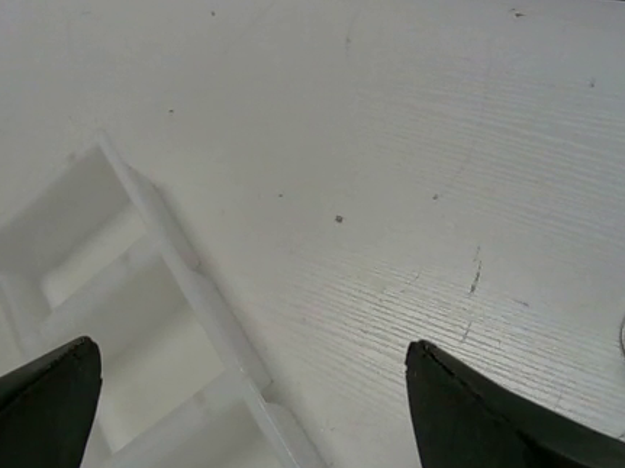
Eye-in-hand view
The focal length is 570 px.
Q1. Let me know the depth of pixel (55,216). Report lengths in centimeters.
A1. 47.6 cm.

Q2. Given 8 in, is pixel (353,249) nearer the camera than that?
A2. No.

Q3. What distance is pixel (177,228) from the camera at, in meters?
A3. 0.473 m.

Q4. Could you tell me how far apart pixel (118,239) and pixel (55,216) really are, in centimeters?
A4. 5.7 cm.

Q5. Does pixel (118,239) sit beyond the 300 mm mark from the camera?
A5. Yes.

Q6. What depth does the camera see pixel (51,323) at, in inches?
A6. 15.8 in.

